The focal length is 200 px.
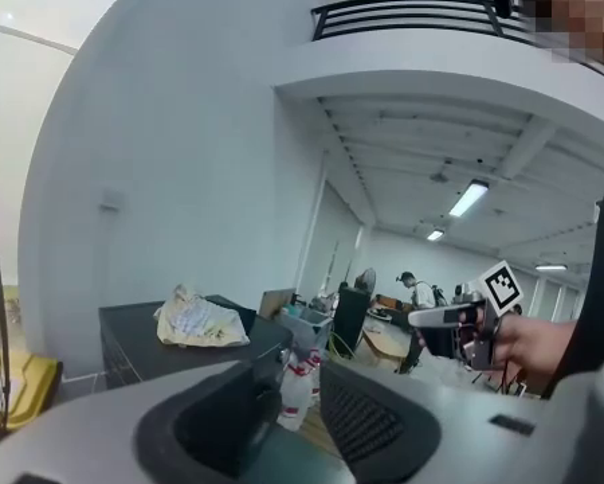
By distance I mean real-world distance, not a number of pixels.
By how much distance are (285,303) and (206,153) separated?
164.9cm

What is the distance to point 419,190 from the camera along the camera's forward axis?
3175 millimetres

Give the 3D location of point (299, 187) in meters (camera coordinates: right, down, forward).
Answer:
(-0.017, -0.564, 2.075)

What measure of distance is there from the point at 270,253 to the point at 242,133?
40.27 inches

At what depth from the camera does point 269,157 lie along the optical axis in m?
1.56

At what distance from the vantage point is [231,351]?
0.54 m

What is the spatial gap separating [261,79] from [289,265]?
172.3cm

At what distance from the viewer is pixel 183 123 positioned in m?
0.89

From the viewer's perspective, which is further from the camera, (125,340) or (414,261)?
(414,261)

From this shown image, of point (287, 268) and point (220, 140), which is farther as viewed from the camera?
point (287, 268)

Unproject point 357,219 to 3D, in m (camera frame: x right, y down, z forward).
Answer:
(1.405, -0.569, 5.062)

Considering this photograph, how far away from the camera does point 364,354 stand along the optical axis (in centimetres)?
288.7

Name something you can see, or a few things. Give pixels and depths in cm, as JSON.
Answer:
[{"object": "machine", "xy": [142, 332], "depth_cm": 47.3}]

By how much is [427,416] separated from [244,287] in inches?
65.05

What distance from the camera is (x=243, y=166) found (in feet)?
4.39

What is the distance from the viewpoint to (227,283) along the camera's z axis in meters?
1.40

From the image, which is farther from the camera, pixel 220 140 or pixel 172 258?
pixel 220 140

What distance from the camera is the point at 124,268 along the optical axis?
753 mm
